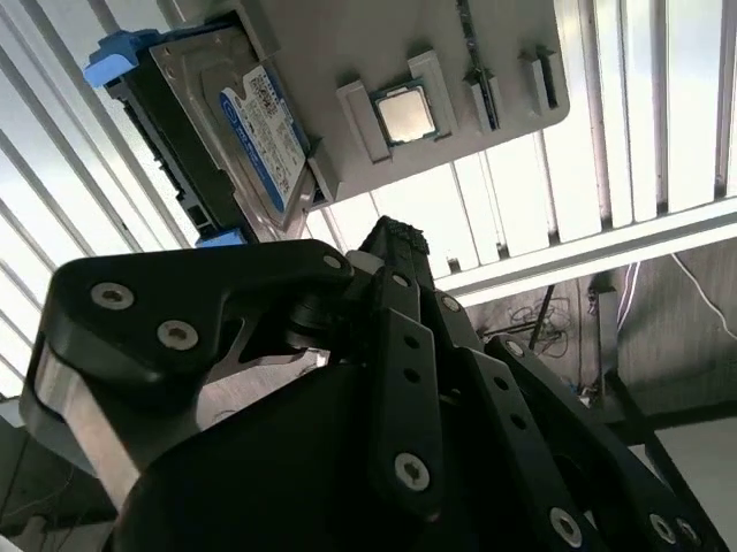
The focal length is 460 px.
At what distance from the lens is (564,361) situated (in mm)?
1530

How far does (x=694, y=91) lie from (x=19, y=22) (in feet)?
1.433

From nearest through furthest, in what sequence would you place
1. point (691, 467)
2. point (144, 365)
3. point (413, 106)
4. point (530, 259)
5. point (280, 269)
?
point (144, 365)
point (280, 269)
point (413, 106)
point (530, 259)
point (691, 467)

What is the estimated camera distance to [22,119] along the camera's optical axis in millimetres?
318

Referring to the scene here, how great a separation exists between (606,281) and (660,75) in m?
1.189

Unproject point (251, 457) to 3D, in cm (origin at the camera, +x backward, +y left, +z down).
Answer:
(-6.3, 1.6, 2.5)

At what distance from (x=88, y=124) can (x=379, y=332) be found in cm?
32.4

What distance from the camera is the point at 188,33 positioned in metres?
0.186

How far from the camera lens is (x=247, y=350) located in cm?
10.3

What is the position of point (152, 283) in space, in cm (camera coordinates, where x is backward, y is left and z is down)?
(-7.9, 3.7, 0.2)

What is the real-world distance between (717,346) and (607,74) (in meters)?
1.576

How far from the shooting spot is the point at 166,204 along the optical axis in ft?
1.150

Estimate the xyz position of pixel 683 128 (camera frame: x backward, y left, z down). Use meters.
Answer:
(-0.309, -0.217, -0.100)

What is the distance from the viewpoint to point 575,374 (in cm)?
155.6

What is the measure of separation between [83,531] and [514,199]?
243.0 centimetres

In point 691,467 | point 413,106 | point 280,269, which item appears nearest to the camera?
point 280,269

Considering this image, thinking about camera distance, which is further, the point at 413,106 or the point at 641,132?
the point at 641,132

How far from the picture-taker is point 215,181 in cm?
17.4

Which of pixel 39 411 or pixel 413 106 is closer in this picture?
pixel 39 411

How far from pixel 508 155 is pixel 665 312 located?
136.9 cm

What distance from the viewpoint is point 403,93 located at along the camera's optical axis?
0.934ft

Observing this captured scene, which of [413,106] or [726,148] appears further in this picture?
[726,148]

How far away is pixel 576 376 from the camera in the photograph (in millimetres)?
1562
